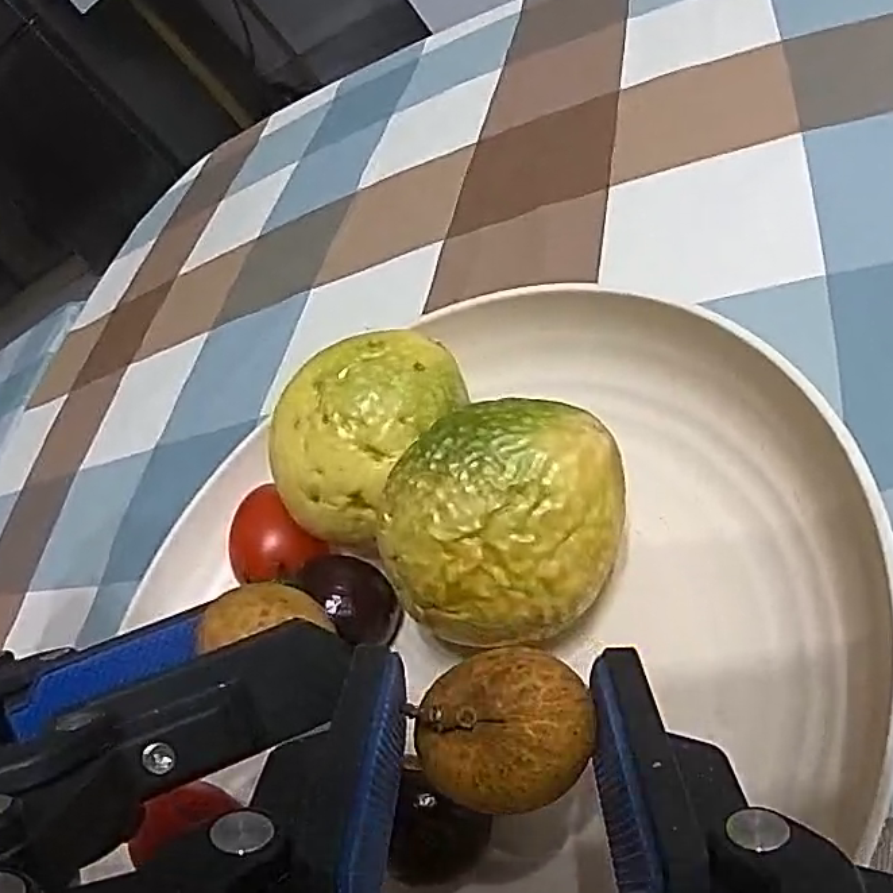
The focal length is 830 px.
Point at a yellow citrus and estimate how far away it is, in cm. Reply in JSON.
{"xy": [362, 435], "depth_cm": 18.6}
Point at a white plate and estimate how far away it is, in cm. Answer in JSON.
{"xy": [807, 515], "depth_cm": 15.4}
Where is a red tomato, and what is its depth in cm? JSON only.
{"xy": [274, 536], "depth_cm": 21.2}
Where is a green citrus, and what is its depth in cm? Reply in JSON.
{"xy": [503, 522], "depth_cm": 15.0}
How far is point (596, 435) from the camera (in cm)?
15.8
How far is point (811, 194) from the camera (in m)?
0.221
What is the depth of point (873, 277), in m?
0.193
